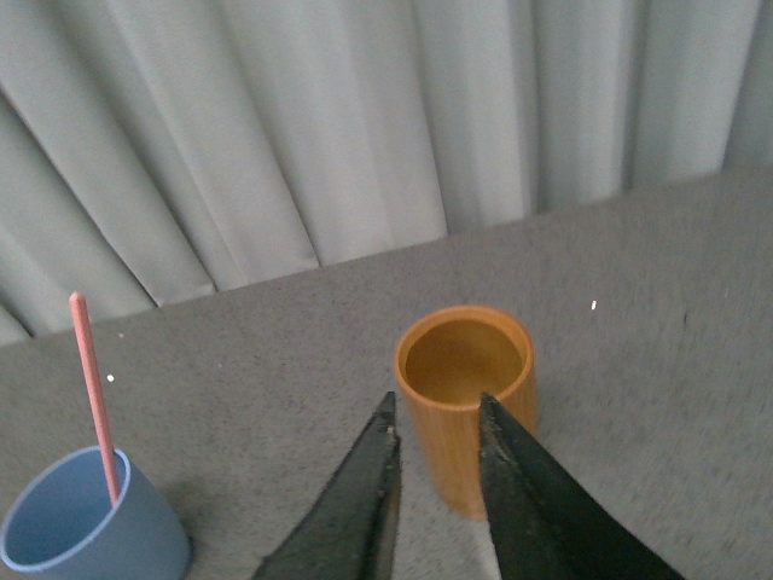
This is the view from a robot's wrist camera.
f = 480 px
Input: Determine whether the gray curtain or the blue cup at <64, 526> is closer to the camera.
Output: The blue cup is nearer.
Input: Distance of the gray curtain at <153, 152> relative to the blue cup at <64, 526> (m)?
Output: My estimate is 0.378 m.
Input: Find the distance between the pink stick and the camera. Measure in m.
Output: Roughly 0.286 m.
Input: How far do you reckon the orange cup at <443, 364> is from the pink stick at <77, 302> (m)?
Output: roughly 0.234 m
